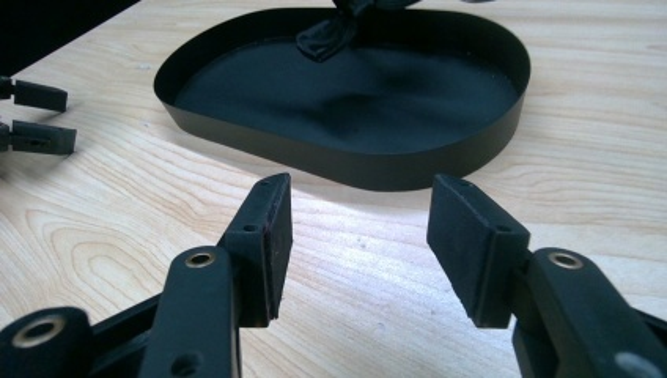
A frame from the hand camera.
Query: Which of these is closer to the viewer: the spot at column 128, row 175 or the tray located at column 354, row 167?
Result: tray located at column 354, row 167
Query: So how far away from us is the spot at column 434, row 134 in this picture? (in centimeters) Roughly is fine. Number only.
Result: 21
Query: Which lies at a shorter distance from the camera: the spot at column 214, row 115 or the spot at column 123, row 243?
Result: spot at column 123, row 243
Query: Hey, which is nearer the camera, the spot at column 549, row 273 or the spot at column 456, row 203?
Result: spot at column 549, row 273
